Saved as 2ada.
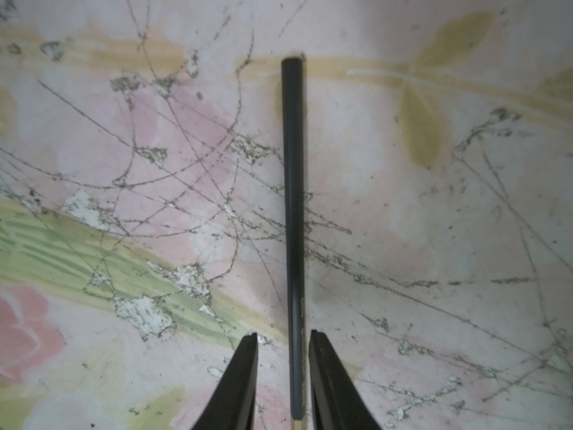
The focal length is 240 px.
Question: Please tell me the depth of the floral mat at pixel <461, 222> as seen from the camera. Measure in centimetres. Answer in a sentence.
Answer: It's roughly 10.0 cm from the lens.

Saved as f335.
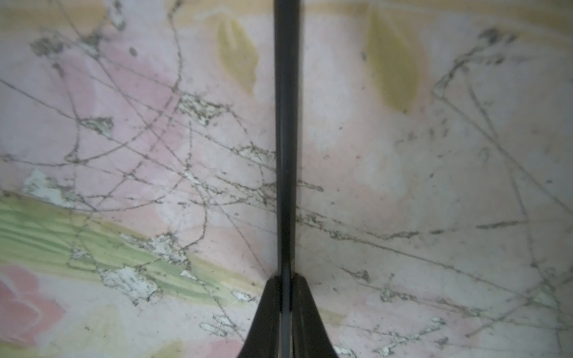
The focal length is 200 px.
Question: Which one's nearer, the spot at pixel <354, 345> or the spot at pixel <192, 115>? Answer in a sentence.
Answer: Pretty sure it's the spot at pixel <192, 115>.

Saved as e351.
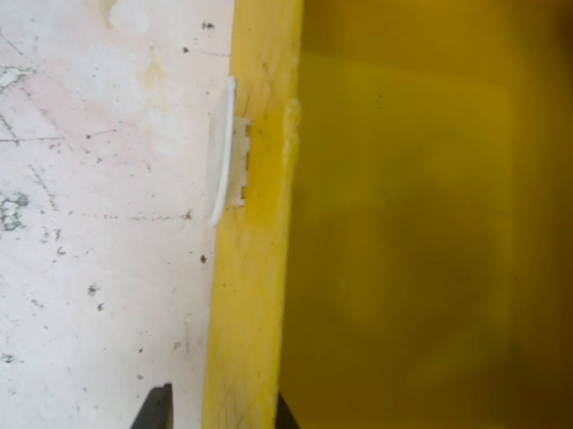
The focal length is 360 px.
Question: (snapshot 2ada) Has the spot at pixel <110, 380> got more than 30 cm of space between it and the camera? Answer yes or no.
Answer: no

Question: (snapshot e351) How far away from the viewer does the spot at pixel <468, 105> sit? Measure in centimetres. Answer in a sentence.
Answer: Its depth is about 17.8 cm.

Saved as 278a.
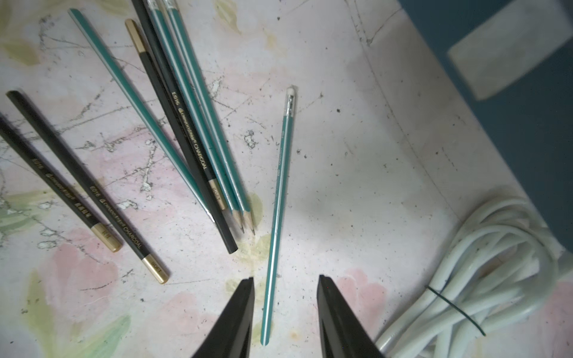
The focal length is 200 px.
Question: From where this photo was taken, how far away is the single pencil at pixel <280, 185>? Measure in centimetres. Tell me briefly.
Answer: About 15.5 cm.

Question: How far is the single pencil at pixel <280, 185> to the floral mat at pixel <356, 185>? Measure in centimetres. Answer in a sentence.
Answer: My estimate is 6.0 cm.

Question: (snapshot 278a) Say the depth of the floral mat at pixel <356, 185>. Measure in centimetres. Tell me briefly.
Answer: 15.8 cm from the camera.

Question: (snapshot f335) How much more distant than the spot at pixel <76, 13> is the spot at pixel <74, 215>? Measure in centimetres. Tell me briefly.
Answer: By about 2.6 cm.

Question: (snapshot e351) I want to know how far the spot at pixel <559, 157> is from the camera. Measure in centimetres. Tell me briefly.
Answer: Looks like 18.9 cm.

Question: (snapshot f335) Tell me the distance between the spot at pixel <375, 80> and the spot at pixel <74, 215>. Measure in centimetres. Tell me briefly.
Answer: Somewhere around 13.1 cm.

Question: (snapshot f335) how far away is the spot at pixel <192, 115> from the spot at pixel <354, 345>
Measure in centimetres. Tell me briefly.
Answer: Just about 13.4 cm.

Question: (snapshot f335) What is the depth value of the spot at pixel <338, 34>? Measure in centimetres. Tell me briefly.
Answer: Looks like 6.1 cm.

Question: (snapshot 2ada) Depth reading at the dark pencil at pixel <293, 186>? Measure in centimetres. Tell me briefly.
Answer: About 9.3 cm.

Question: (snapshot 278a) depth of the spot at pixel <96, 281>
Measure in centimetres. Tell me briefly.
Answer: 16.4 cm, roughly.

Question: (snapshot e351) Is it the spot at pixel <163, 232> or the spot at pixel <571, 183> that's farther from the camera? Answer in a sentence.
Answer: It would be the spot at pixel <571, 183>.

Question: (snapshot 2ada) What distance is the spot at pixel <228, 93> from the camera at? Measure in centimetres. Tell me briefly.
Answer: Estimated at 8.8 cm.

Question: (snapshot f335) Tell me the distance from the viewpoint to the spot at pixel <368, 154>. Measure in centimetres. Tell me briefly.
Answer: 7.3 cm, roughly.

